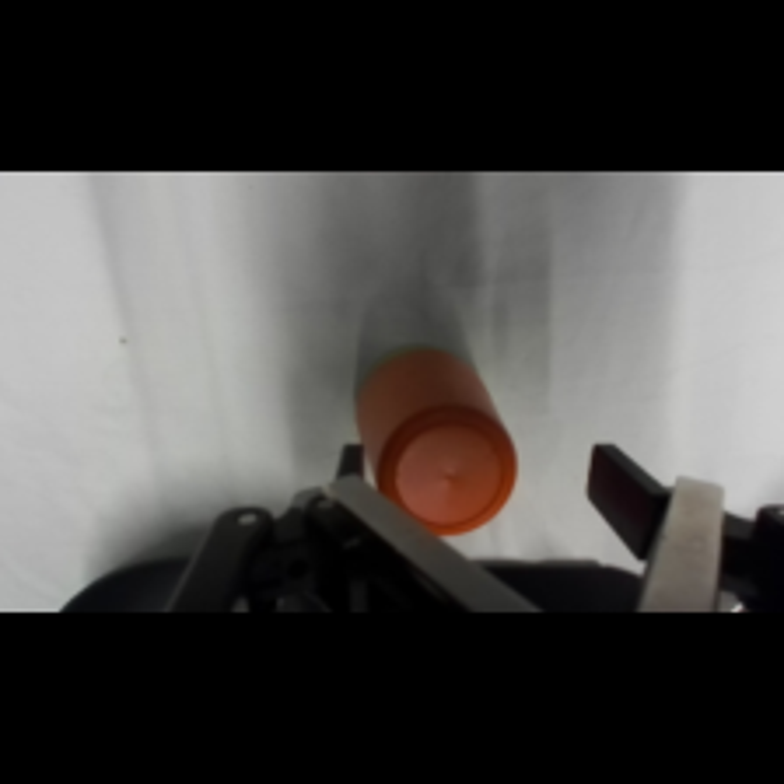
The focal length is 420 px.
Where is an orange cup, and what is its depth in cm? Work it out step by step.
Position in the image: (435, 446)
Edge pixels: (375, 470), (495, 413)
Span in pixels = sqrt((495 - 375)^2 + (470 - 413)^2) = 133 px
True span ≈ 5.2 cm
Distance = focal length * true span / span in pixels = 420 * 5.2 / 133 = 16.4 cm
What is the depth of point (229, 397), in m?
0.255
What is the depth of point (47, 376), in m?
0.246
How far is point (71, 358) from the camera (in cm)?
24.5
